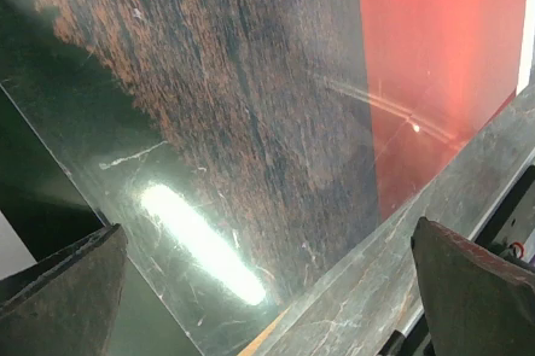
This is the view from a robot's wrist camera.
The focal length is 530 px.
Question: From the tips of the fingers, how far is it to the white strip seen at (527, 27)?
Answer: Roughly 23 cm

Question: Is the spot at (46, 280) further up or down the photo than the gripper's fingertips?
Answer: Down

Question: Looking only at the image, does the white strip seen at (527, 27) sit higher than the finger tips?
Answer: Yes

